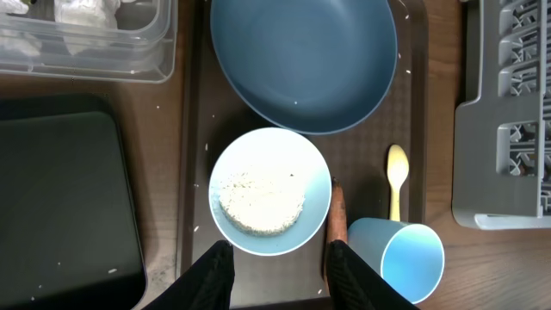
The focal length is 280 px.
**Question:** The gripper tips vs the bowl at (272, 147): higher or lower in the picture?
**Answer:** The gripper tips are lower in the picture.

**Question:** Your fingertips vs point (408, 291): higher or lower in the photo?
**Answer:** In the photo, the fingertips appear higher than point (408, 291).

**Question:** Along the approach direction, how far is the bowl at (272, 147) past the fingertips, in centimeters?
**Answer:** The gripper's remaining advance to be level with the bowl at (272, 147) is 19.5cm.

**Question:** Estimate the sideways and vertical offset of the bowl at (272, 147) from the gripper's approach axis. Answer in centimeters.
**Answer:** To center the bowl at (272, 147) on the tool axis, the gripper moves 0.5cm to the left and 4.9cm down.

